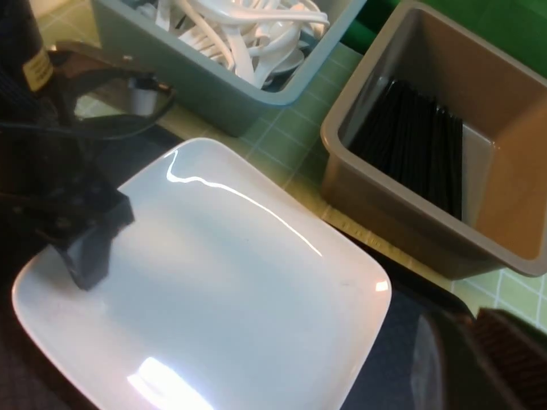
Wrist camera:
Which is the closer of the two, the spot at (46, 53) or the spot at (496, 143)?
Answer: the spot at (46, 53)
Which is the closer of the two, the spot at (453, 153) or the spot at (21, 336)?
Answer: the spot at (21, 336)
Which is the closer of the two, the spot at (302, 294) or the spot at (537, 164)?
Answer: the spot at (302, 294)
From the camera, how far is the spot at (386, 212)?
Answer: about 469 mm
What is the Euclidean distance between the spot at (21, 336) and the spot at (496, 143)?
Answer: about 565 mm
